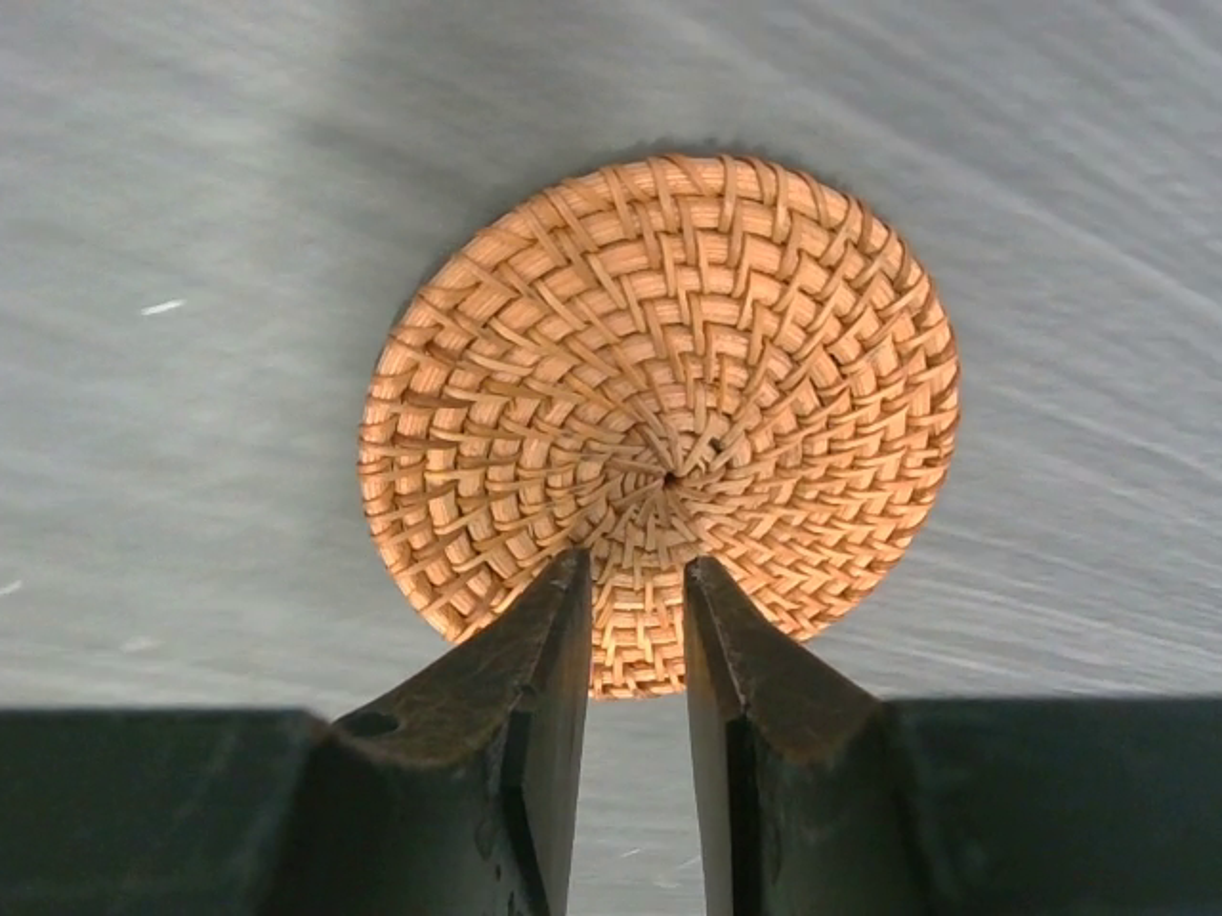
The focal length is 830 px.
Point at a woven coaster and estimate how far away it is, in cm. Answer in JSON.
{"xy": [663, 395], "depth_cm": 13.8}
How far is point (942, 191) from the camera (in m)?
0.134
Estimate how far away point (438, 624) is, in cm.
14.8
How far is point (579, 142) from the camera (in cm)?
11.7
